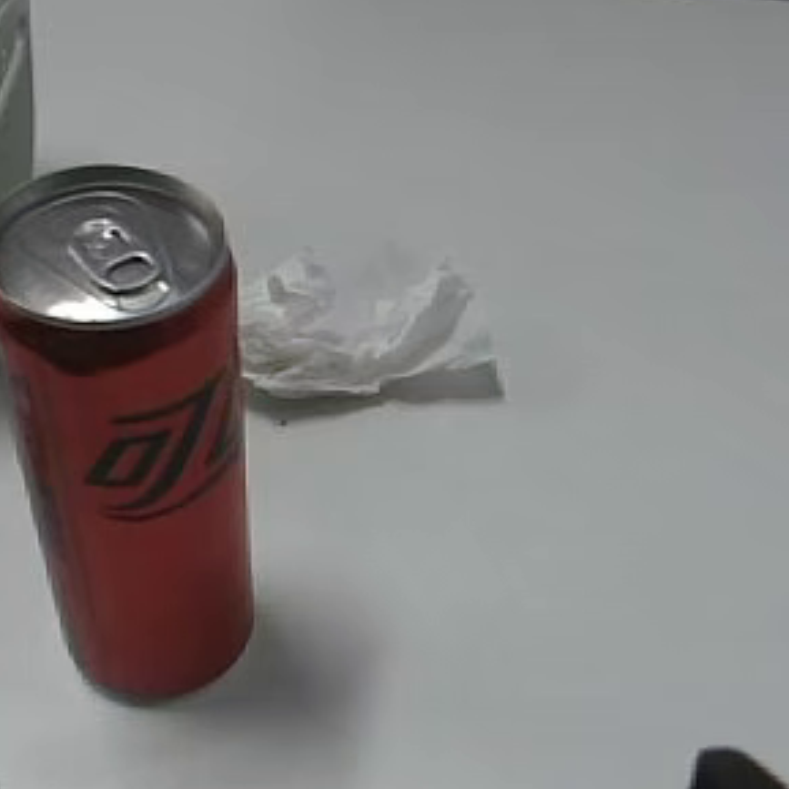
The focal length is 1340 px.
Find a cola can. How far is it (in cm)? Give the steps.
Position in the image: (121, 449)
Endpoints: (19, 459), (242, 404)
Size in the image = √((242 - 19)² + (459 - 404)²) = 230 px
Physical size ≈ 5.4 cm
Depth = focal length · physical size / size in the image = 1340 · 5.4 / 230 = 31.5 cm
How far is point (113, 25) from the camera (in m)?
0.613
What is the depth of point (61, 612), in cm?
37.2
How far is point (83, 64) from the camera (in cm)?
59.4
